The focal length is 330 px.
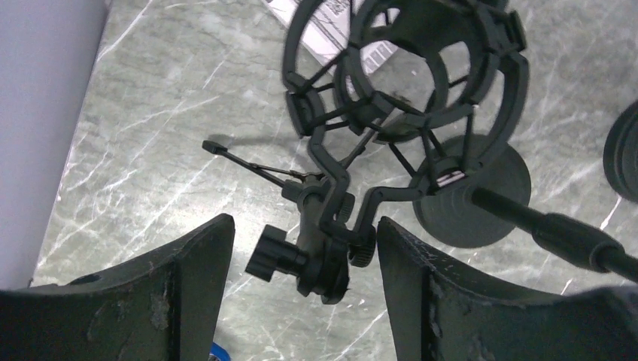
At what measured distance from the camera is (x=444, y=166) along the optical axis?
121mm

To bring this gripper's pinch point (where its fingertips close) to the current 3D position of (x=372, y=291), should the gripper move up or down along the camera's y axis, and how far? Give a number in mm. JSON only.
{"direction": "down", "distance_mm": 93}

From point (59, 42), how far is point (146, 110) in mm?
79

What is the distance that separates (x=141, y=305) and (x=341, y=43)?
0.25 meters

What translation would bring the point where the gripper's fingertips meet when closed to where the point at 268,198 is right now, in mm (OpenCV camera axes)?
(-40, -2, 159)

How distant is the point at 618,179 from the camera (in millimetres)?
305

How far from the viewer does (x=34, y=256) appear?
0.33m

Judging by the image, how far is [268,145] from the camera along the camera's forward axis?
11.72 inches

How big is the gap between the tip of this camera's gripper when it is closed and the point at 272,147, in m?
0.16

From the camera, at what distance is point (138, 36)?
276 millimetres

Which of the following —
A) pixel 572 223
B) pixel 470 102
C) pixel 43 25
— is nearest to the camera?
pixel 470 102

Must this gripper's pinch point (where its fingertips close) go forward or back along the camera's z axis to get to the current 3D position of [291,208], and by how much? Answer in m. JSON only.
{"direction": "forward", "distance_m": 0.161}

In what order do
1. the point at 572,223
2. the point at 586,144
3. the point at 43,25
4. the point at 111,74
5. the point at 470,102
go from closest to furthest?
the point at 470,102, the point at 572,223, the point at 43,25, the point at 111,74, the point at 586,144

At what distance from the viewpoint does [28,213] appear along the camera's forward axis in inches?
11.80

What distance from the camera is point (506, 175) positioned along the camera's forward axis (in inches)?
11.49

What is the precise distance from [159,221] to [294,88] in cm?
25.2

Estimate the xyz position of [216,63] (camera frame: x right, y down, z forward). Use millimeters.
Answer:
(-89, -104, 282)

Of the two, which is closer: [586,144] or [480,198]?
[480,198]

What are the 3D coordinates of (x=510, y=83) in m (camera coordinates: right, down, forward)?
(0.077, -0.040, 0.129)

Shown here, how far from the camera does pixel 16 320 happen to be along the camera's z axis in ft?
0.15

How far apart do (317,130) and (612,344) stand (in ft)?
0.31

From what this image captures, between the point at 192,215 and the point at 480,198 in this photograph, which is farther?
the point at 192,215

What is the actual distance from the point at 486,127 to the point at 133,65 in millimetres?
322

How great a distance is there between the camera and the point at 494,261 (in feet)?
1.07

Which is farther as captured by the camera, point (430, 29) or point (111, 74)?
point (111, 74)

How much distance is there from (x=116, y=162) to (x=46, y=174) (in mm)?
67

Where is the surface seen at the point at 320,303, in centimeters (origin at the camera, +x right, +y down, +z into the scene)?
(0.2, 12.3, 33.1)
